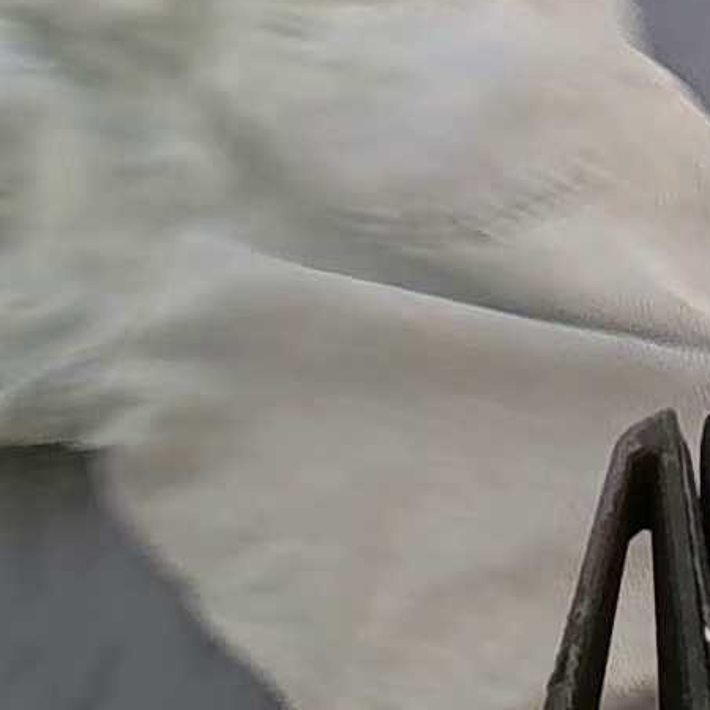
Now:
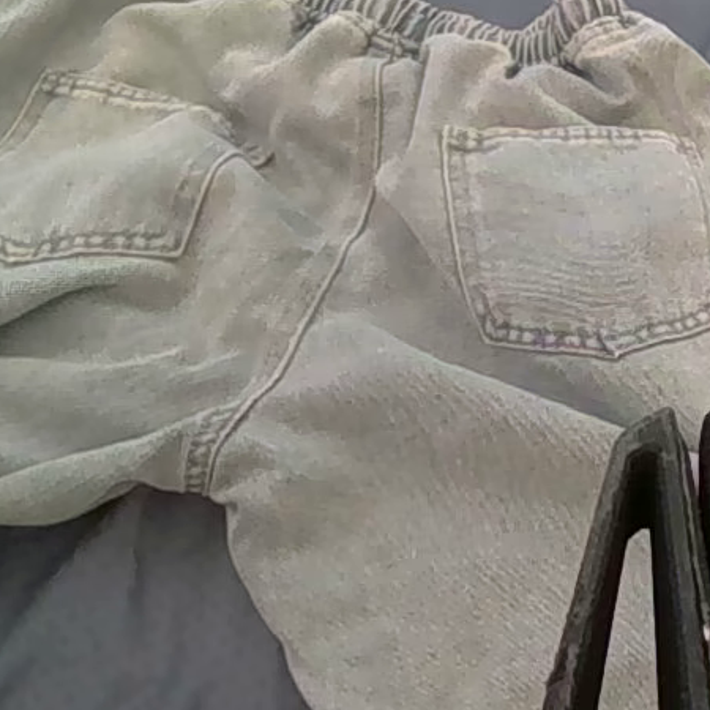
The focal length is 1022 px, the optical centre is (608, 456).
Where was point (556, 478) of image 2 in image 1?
[441, 371]
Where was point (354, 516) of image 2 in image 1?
[237, 443]
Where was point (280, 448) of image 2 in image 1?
[147, 384]
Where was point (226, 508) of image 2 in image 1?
[101, 454]
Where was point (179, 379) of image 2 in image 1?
[25, 325]
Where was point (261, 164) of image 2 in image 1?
[74, 76]
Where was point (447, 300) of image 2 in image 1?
[301, 201]
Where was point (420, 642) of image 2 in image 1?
[325, 561]
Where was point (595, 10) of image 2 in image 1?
out of view
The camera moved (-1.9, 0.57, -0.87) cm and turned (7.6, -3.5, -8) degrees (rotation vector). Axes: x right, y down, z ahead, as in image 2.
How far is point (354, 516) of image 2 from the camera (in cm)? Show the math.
Same point in image 1: (237, 443)
Lens distortion: small
Corrected for the turn = (237, 443) rotated by (-7.6, 3.5, 8) degrees = (301, 531)
Parallax in x = 301 - 354 = -53 px
Pixels from centre = 301 - 608 = -307 px
Depth = (focal length * move right - pixels from centre * move ahead) / parallax = (1022 * (-1.9) - (-307) * (-0.87)) / (-53) = (-1941.8 - 267.09) / (-53) = -2208.89 / (-53) = 41.7 cm
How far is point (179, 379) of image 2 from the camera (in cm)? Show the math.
Same point in image 1: (25, 325)
Lens distortion: small
Corrected for the turn = (25, 325) rotated by (-7.6, 3.5, 8) degrees = (125, 391)
Parallax in x = 125 - 179 = -54 px
Pixels from centre = 125 - 608 = -483 px
Depth = (focal length * move right - pixels from centre * move ahead) / parallax = (1022 * (-1.9) - (-483) * (-0.87)) / (-54) = (-1941.8 - 420.21) / (-54) = -2362.01 / (-54) = 43.7 cm
